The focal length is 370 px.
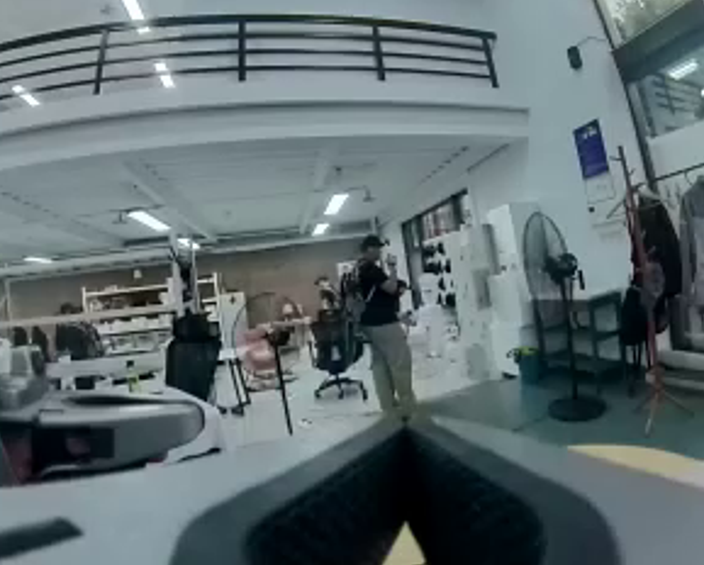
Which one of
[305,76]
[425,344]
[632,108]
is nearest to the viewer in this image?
[632,108]

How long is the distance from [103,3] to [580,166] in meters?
6.235

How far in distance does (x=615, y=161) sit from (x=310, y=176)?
11.427ft

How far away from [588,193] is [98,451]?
128.98 inches

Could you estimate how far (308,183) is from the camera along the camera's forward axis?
4806mm

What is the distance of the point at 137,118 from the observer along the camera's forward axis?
247.0 cm

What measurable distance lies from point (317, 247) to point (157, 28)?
353.7cm

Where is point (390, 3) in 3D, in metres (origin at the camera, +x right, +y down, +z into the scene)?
(0.321, -2.870, 3.162)

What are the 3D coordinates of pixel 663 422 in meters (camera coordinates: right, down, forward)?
(1.811, 0.899, 1.681)

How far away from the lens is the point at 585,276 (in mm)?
2768

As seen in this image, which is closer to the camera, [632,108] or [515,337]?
[632,108]

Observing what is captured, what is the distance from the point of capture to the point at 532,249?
2436mm

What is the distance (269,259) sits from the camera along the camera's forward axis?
544.3 cm

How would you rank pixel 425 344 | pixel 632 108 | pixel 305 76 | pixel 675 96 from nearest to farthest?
pixel 675 96
pixel 632 108
pixel 305 76
pixel 425 344

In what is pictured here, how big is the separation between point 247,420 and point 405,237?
10.737ft

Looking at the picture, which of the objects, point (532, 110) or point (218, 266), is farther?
point (218, 266)

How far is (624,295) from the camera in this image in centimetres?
226.9

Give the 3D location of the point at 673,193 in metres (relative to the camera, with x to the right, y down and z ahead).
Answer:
(2.177, -0.570, 1.886)

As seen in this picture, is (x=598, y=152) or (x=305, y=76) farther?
(x=305, y=76)

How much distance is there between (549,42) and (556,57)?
18.2cm

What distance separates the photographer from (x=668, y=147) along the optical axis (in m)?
2.025

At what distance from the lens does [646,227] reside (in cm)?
198.2

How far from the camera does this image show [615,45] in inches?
86.20
